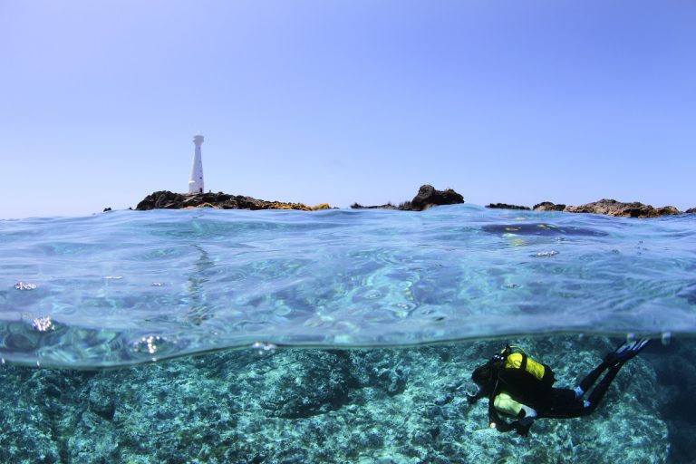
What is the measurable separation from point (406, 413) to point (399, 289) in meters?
2.37

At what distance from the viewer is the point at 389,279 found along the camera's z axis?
7.42 m

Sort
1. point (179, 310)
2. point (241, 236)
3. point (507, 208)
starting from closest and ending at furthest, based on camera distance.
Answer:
point (179, 310) → point (241, 236) → point (507, 208)

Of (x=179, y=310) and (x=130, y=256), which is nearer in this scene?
(x=179, y=310)

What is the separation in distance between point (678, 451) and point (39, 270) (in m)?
11.8

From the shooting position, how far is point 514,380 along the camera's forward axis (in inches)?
211

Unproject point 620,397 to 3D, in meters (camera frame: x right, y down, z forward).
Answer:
(5.07, 3.08, 9.23)

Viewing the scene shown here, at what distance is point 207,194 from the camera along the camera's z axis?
21.7 metres

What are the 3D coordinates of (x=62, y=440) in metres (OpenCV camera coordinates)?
(-4.43, 3.25, 7.70)

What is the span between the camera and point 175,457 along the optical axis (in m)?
7.43

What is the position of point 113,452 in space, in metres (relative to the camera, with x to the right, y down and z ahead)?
(-3.59, 3.38, 7.58)

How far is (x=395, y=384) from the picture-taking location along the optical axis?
8.73 metres

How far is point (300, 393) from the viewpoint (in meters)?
8.16

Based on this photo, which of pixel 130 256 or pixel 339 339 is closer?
pixel 339 339

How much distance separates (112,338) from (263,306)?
6.48 ft

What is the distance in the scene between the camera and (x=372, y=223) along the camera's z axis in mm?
12641

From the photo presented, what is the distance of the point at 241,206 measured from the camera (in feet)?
65.3

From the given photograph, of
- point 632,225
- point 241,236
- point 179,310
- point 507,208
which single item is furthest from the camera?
point 507,208

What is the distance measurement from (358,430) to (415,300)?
2480 mm

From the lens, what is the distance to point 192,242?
10.2m

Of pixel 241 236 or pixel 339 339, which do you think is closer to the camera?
pixel 339 339

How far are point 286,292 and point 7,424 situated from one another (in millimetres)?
5011

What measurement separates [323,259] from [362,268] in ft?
2.78
